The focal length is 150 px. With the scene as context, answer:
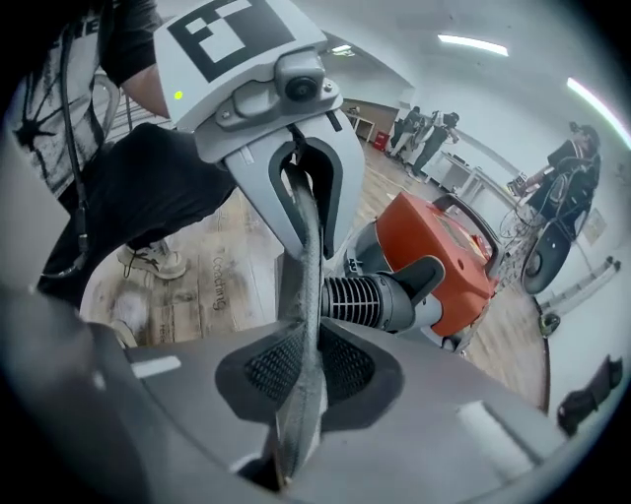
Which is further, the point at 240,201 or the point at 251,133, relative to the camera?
the point at 240,201

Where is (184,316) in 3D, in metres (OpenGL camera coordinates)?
(-0.407, -0.213, -0.352)

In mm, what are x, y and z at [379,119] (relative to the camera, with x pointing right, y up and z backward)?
(2084, 4233, -3774)

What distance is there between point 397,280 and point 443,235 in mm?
85

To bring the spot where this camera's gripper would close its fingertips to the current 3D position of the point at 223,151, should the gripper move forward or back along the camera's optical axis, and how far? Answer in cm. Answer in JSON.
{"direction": "back", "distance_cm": 2.2}

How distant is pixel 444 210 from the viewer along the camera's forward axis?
0.708 feet

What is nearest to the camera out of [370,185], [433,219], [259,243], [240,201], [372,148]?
[433,219]

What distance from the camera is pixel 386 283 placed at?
5.34 inches

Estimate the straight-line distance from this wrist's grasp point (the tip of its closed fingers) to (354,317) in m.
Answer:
0.041

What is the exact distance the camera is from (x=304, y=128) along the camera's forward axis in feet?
0.303

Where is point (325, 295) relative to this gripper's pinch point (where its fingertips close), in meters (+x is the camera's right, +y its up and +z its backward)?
(0.015, 0.013, -0.014)

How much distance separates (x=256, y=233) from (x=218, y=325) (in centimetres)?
39.5

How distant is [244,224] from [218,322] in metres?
0.430

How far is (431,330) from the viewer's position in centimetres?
14.3

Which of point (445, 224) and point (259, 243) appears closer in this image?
point (445, 224)

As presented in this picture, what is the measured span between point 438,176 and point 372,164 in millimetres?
2501

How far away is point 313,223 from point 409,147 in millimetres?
4668

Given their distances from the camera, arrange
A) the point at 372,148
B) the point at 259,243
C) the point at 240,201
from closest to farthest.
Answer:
the point at 259,243, the point at 240,201, the point at 372,148

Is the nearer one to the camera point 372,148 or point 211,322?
point 211,322

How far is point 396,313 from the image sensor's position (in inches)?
4.86

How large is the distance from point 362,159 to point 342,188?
30 mm

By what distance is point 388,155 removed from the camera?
11.416 feet

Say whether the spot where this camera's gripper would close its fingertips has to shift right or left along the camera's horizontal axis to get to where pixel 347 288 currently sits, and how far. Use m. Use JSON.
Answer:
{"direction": "right", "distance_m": 0.035}

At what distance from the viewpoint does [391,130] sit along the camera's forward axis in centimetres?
353.1

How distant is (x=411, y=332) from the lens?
0.465ft

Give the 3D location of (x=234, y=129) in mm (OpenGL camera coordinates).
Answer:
(-56, 83, -79)

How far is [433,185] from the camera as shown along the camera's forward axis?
2.803 m
